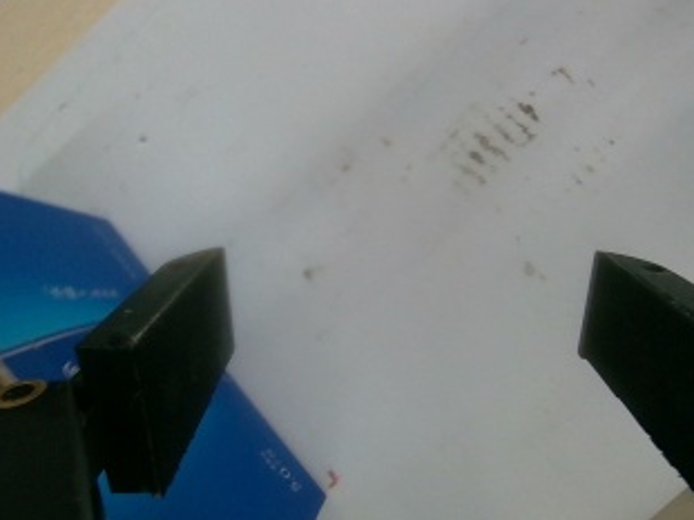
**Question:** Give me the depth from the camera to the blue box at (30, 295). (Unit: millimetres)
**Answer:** 212

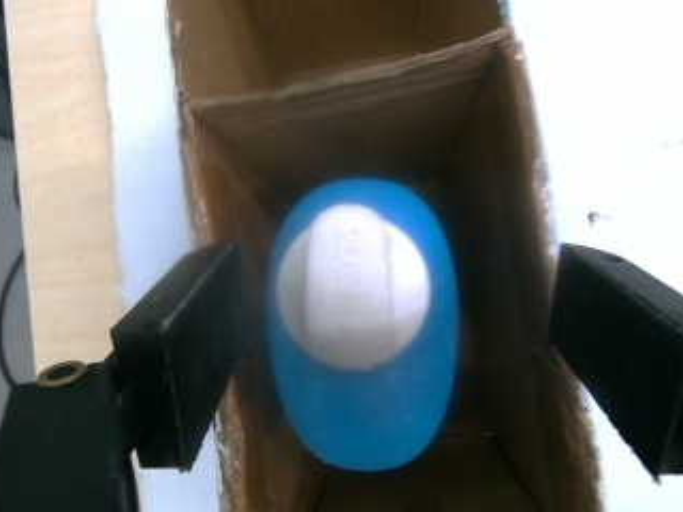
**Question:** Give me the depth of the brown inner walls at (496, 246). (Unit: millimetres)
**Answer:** 175

